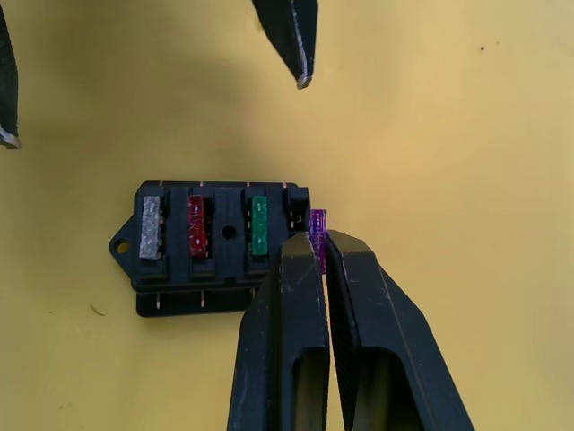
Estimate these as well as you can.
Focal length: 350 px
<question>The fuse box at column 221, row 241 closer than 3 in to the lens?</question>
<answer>no</answer>
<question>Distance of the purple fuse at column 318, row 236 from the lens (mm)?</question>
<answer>100 mm</answer>
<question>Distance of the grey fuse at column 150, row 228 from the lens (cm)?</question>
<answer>12.4 cm</answer>
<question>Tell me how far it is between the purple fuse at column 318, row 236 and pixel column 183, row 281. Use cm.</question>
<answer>5.6 cm</answer>
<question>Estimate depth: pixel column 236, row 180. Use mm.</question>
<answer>152 mm</answer>
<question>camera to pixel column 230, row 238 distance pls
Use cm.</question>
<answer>13.6 cm</answer>
